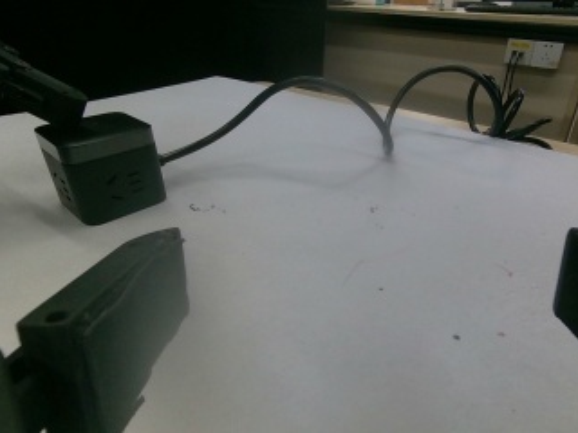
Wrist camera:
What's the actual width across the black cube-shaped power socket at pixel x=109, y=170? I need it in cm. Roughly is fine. roughly 7 cm
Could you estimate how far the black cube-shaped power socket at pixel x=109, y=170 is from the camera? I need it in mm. roughly 253 mm
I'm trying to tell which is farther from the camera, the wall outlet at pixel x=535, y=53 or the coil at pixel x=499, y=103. the wall outlet
